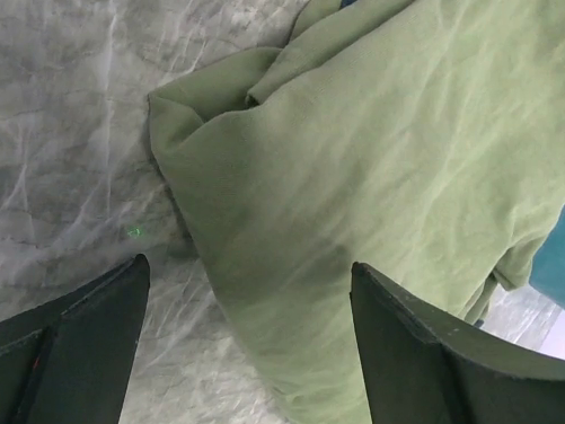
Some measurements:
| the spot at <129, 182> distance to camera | 0.139 meters |
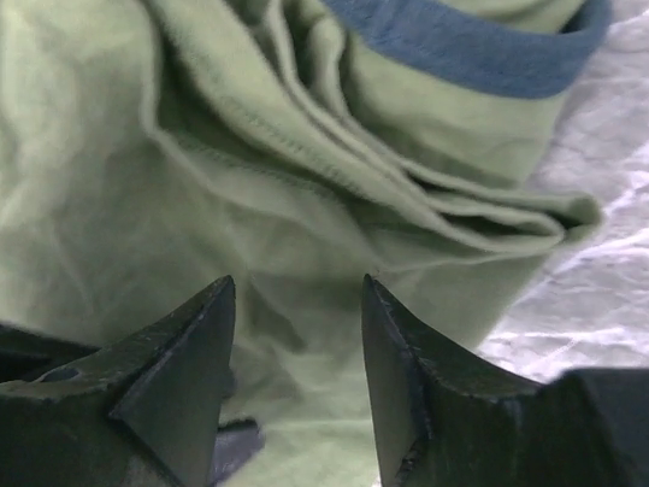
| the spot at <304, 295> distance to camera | 0.156 meters |
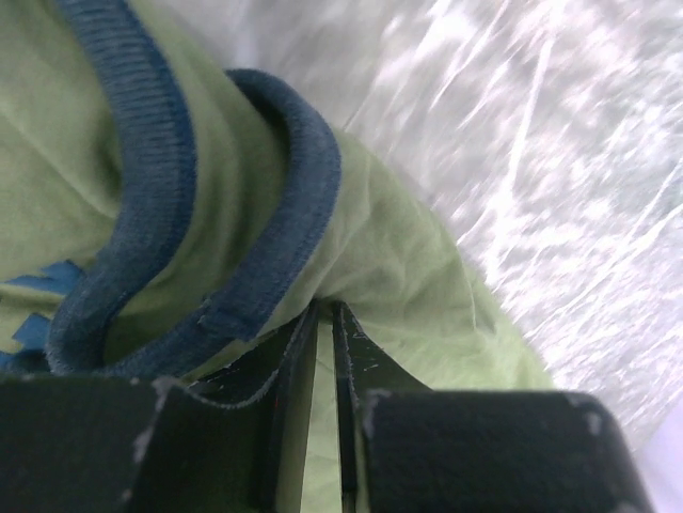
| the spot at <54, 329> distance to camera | 0.106 meters |
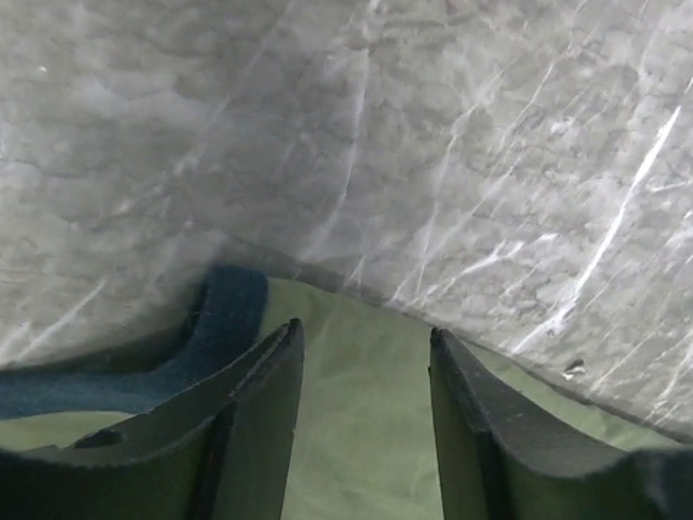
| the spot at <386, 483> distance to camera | 0.240 meters |
